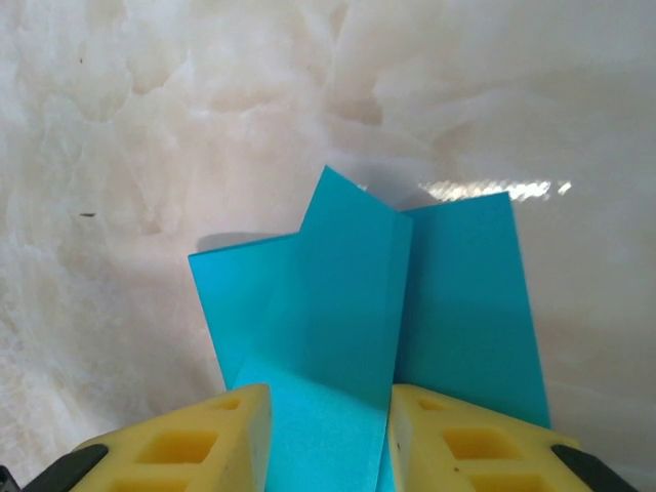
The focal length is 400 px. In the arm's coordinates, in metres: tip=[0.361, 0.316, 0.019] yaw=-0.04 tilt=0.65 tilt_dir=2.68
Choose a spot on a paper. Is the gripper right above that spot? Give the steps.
Paper: at (349, 297)
Where the gripper would land: (345, 391)
Gap right in the image ≈ 0.001 m
Gap up in the image ≈ 0.024 m
Image right, in the arm's axes = (cos(yaw), sin(yaw)) = (cos(-0.04), sin(-0.04)) = (0.999, -0.040)
Image up, in the arm's axes = (-sin(yaw), cos(yaw)) = (0.040, 0.999)
Move = gap right × image right + gap up × image up = 0.001 × (0.999, -0.040) + 0.024 × (0.040, 0.999) = (0.002, 0.024) m
Target = tip + move = (0.361, 0.316) + (0.002, 0.024) = (0.363, 0.340) m
Distance to move = √(0.002² + 0.024²) = 0.024 m
Lined up (within 0.02 m)? 0.024 ≥ 0.02, so no
